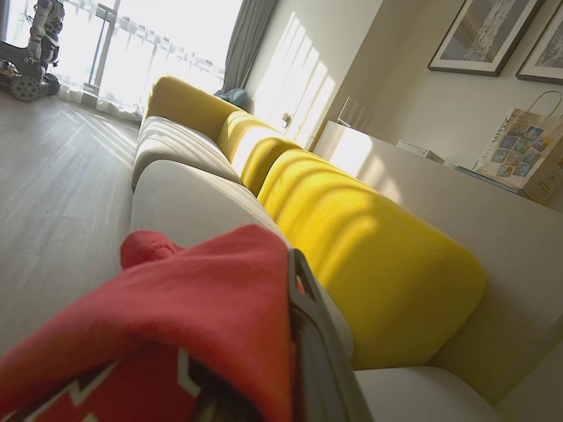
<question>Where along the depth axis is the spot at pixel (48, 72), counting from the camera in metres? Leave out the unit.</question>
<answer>2.64</answer>
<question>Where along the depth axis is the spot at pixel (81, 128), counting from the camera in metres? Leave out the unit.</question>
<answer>2.41</answer>
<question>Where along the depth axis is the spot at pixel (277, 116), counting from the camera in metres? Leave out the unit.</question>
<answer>2.55</answer>
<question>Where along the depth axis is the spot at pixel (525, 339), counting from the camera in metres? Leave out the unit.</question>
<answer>0.81</answer>
